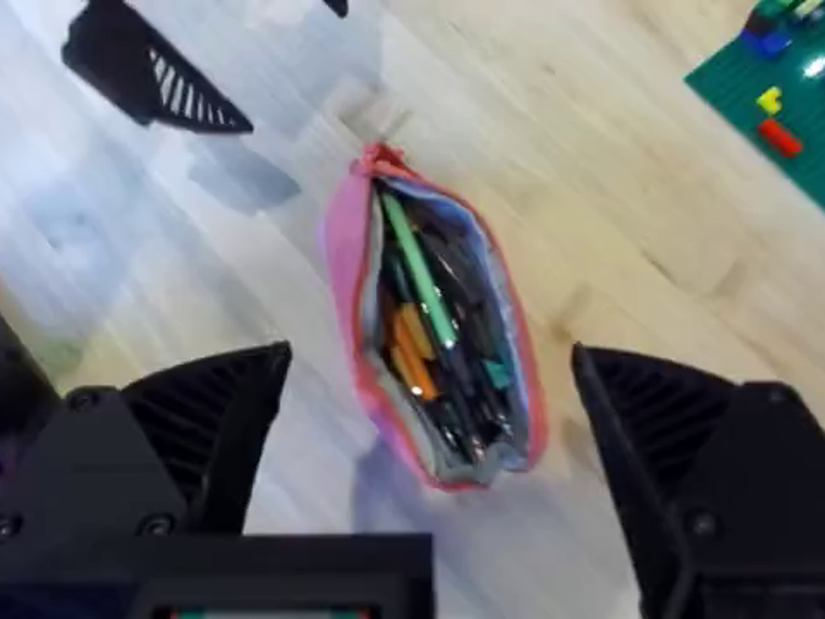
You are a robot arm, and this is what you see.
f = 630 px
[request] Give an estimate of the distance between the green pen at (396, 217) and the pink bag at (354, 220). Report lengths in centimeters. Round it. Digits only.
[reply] 3
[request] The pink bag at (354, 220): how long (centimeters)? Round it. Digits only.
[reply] 21
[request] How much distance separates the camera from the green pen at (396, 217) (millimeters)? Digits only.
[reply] 392
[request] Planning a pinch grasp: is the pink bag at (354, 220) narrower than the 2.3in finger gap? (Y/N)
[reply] N.
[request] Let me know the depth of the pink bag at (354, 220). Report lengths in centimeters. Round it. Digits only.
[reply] 38
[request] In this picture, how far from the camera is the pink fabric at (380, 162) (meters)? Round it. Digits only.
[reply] 0.38
